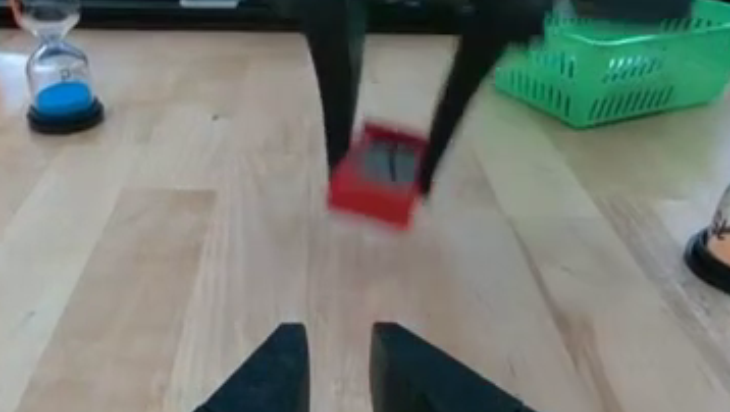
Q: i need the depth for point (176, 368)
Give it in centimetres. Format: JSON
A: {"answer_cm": 21.9}
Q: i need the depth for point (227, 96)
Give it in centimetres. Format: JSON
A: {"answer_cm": 43.5}
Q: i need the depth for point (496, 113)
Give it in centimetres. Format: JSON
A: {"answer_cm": 43.5}
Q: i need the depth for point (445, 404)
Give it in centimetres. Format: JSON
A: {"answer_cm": 7.6}
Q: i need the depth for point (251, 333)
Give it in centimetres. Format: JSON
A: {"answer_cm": 23.7}
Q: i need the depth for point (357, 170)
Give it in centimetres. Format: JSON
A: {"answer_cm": 25.9}
